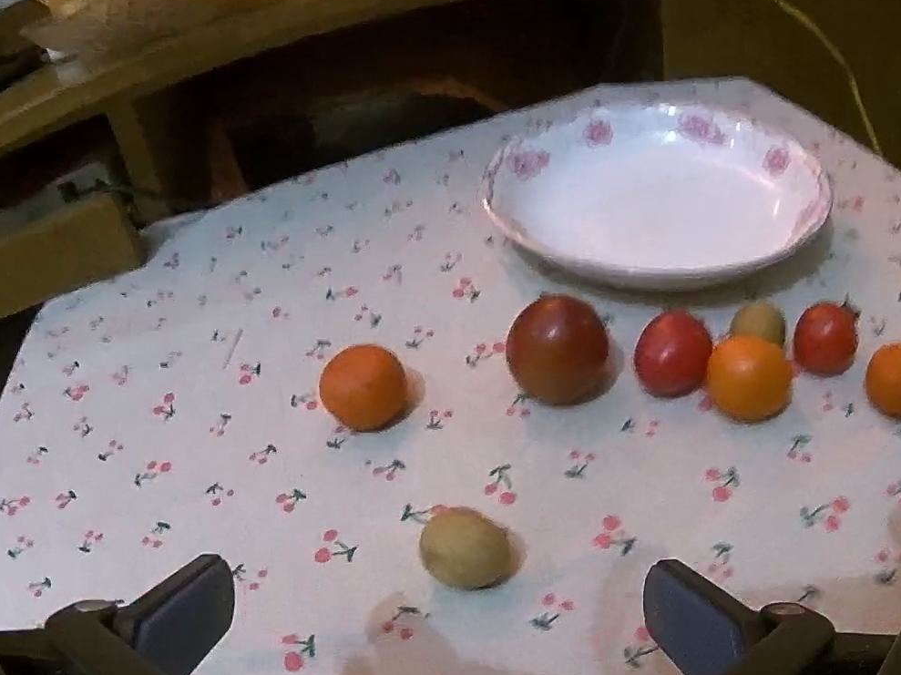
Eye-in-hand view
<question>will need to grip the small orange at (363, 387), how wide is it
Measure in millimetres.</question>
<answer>36 mm</answer>
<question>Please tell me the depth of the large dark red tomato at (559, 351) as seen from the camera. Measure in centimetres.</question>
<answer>25 cm</answer>
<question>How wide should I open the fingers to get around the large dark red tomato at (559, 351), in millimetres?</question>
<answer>41 mm</answer>
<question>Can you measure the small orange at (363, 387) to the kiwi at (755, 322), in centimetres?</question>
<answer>16 cm</answer>
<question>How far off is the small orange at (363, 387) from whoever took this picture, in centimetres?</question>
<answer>26 cm</answer>
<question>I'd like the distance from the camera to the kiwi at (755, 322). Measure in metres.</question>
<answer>0.25 m</answer>
